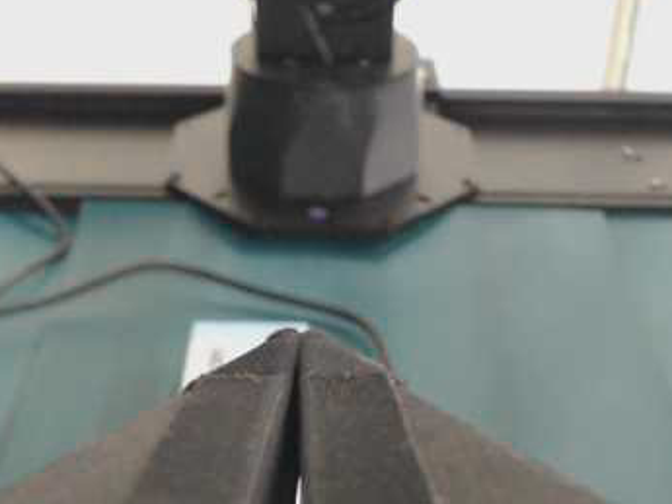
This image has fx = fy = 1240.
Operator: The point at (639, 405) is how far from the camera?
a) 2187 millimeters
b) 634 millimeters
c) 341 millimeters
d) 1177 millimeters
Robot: b
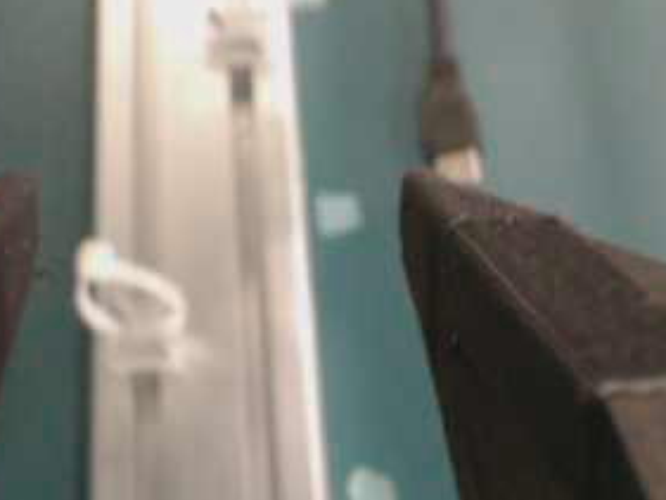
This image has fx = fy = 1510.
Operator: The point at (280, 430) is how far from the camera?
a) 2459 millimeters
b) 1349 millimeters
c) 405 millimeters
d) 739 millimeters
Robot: c
